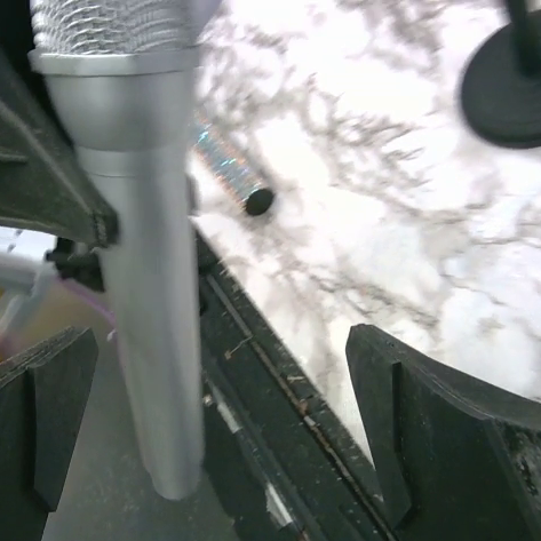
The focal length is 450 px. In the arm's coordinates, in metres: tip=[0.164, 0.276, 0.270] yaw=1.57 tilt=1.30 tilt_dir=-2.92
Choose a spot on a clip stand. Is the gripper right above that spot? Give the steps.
Clip stand: pixel (531, 85)
Where the gripper would land: (448, 392)
Gap right in the image: about 0.103 m
Gap up in the image: about 0.212 m
Image right, in the arm's axes = (cos(yaw), sin(yaw)) = (cos(1.57), sin(1.57)) = (0.001, 1.000)
Image up, in the arm's axes = (-sin(yaw), cos(yaw)) = (-1.000, 0.001)
Move = gap right * image right + gap up * image up = 0.103 * (0.001, 1.000) + 0.212 * (-1.000, 0.001) = (-0.212, 0.103) m
New position = tip + move = (0.164, 0.276) + (-0.212, 0.103) = (-0.048, 0.379) m
Length of the move = sqrt((-0.212)^2 + 0.103^2) = 0.236 m
Lined up (within 0.02 m)? 0.236 >= 0.02, so no
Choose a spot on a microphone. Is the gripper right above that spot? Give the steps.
Microphone: pixel (117, 60)
Where the gripper would land: (448, 392)
Gap right in the image: about 0.021 m (measured parallel to the ground, though from here the point appears left of the landing spot)
Gap up in the image: about 0.056 m
Image right, in the arm's axes = (cos(yaw), sin(yaw)) = (cos(1.57), sin(1.57)) = (0.001, 1.000)
Image up, in the arm's axes = (-sin(yaw), cos(yaw)) = (-1.000, 0.001)
Move = gap right * image right + gap up * image up = 0.021 * (0.001, 1.000) + 0.056 * (-1.000, 0.001) = (-0.056, 0.021) m
New position = tip + move = (0.164, 0.276) + (-0.056, 0.021) = (0.108, 0.297) m
Length of the move = sqrt((-0.056)^2 + 0.021^2) = 0.060 m
Lined up (within 0.02 m)? 0.060 >= 0.02, so no
